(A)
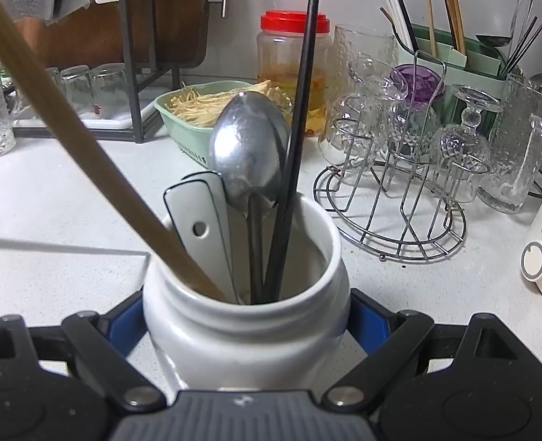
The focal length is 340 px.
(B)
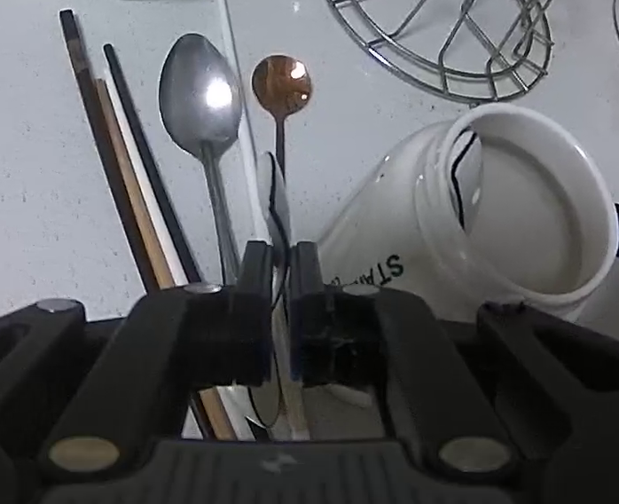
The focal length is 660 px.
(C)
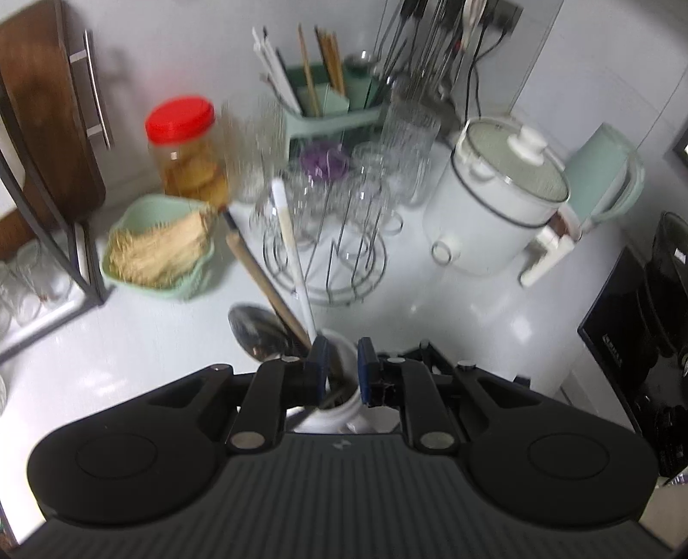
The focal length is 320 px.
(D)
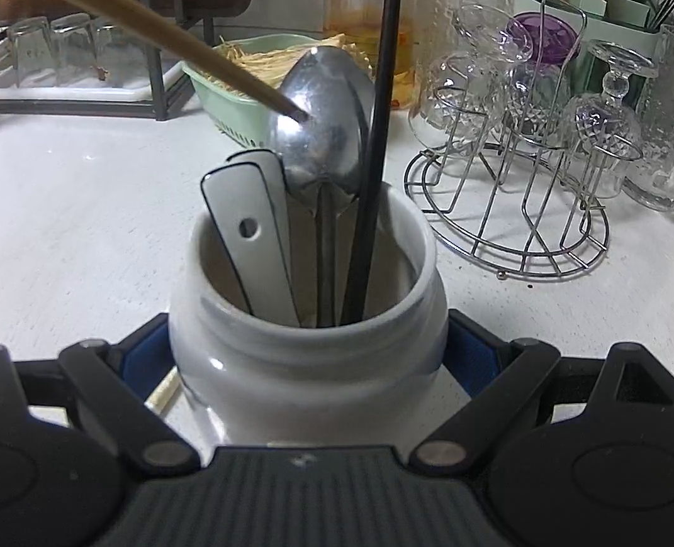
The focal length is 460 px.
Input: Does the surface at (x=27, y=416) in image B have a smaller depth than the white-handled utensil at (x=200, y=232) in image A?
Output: Yes.
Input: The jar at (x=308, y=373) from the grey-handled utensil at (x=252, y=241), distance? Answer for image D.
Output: About 41mm.
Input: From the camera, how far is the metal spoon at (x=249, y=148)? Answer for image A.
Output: About 126mm.
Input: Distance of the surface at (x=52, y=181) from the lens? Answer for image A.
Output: About 358mm.
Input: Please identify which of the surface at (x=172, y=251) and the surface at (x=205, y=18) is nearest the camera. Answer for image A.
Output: The surface at (x=172, y=251).
